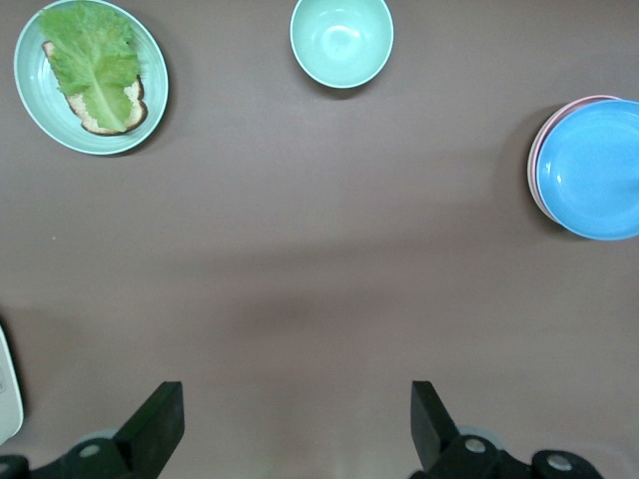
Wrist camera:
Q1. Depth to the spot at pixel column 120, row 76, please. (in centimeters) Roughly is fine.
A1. 52 cm

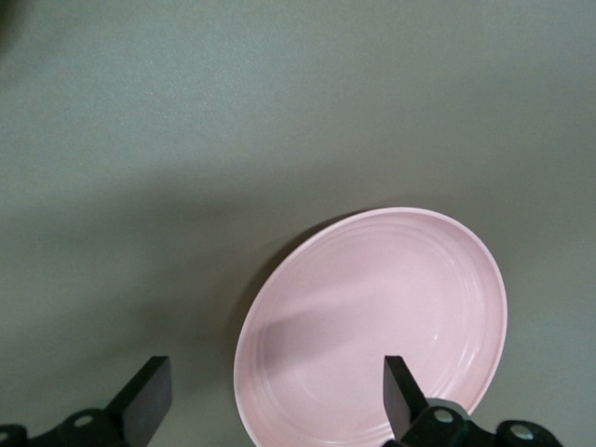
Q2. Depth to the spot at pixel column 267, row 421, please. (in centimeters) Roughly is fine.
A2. 23 cm

